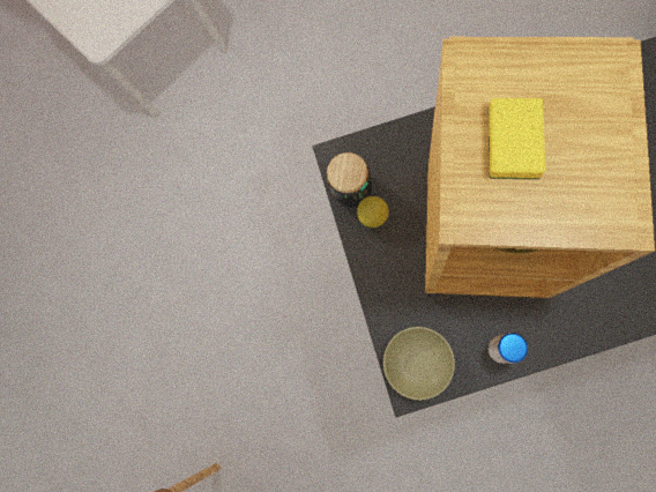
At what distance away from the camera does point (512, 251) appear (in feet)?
2.919

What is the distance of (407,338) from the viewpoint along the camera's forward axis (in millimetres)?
1165

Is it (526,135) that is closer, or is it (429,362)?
(526,135)

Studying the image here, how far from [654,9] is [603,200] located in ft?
6.523

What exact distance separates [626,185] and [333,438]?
62.17 inches

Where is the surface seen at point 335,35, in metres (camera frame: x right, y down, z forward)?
(0.032, -0.861, 2.336)

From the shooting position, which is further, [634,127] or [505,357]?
[505,357]

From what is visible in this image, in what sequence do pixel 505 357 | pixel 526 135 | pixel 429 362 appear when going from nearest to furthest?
1. pixel 526 135
2. pixel 505 357
3. pixel 429 362

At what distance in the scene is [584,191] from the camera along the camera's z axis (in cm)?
68.1

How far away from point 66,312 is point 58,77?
981 millimetres

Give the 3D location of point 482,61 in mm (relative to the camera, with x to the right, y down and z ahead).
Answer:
(200, -239, 731)

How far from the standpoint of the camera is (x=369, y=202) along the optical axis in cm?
118.3

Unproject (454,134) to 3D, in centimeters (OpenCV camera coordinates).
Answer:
(16.0, -14.0, 71.7)

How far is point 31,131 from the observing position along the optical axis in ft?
7.953

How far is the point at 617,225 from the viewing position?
0.668 metres

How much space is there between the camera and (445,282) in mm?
1174

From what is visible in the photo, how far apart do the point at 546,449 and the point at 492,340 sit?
3.379ft

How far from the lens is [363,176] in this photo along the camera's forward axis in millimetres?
1144

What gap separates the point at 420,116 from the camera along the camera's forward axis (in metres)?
1.268

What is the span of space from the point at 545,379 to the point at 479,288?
0.997 metres

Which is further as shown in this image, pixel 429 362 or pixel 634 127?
pixel 429 362

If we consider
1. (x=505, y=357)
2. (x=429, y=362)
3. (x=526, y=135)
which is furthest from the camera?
(x=429, y=362)

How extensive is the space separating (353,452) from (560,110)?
158.7 centimetres
